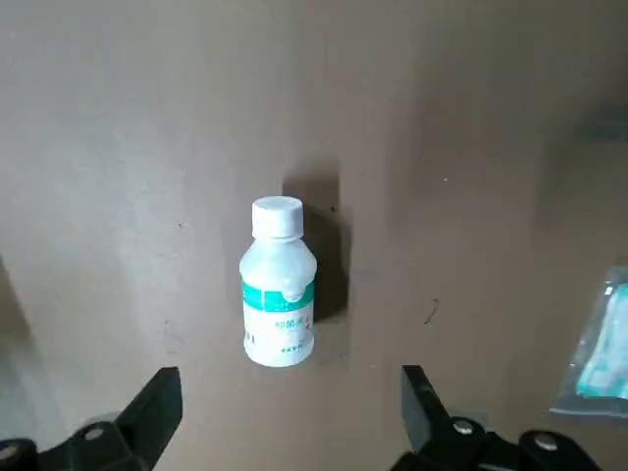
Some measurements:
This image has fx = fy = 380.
1. How far should I advance the hand so its fingertips are level with the disinfectant located at 277,288, in metres?
0.063 metres
2. In this picture, the disinfectant located at 277,288 is left of the gripper or right?
left
3. camera image wise should i go up or down to be aiming at the disinfectant located at 277,288
up
